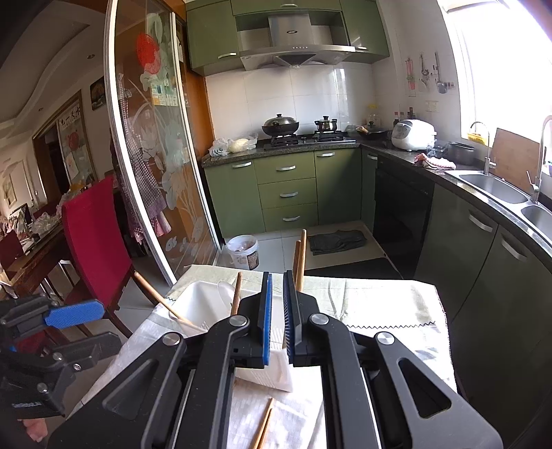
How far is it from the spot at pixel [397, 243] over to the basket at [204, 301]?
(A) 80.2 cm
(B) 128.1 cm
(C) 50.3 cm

(B)

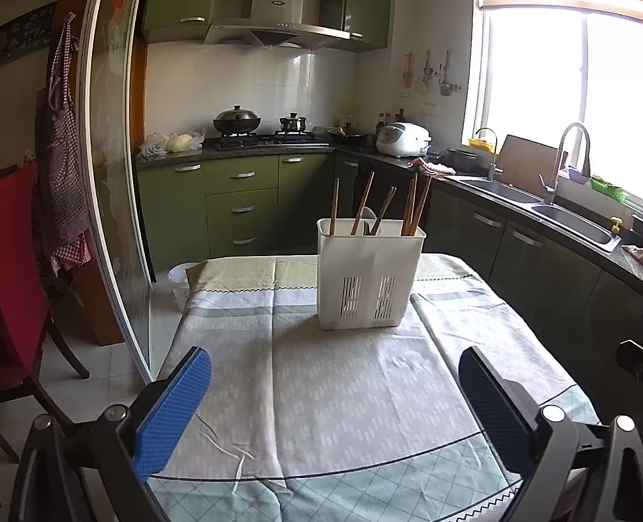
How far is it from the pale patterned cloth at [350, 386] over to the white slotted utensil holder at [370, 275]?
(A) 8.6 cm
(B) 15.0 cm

(B)

